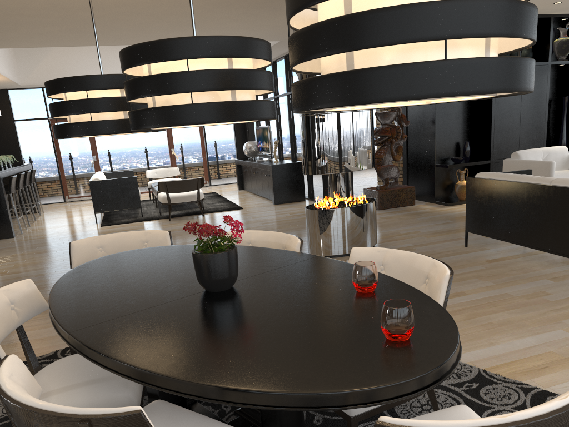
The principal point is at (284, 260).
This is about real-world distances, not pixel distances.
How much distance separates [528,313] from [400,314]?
2501 millimetres

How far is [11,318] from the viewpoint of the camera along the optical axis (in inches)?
83.5

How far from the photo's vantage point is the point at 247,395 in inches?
47.9

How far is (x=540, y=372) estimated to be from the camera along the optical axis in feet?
8.74

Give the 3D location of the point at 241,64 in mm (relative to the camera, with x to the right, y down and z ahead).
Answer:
(-147, -668, 1670)

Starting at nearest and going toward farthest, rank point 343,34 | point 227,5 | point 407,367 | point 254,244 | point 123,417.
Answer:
point 343,34
point 123,417
point 407,367
point 254,244
point 227,5

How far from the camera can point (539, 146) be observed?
797cm

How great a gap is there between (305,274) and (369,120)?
3463mm

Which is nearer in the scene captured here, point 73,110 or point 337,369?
point 337,369

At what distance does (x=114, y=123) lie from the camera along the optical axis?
2.25 metres

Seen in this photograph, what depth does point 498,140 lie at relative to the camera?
25.2ft

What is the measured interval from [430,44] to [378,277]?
1164 millimetres

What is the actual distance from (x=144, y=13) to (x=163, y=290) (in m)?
4.61

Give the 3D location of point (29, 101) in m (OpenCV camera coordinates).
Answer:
(-6.02, -3.76, 11.59)

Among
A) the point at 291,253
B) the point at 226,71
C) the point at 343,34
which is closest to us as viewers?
the point at 343,34

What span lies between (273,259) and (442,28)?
5.32 ft

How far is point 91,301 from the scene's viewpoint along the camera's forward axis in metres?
1.98

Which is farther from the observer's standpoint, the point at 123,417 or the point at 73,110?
the point at 73,110

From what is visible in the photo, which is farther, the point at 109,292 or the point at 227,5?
the point at 227,5

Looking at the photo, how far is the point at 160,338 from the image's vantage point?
1.57 m

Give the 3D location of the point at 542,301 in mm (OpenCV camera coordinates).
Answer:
(1908, 304, 3626)

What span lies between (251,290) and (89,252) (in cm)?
161

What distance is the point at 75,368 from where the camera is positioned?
84.4 inches
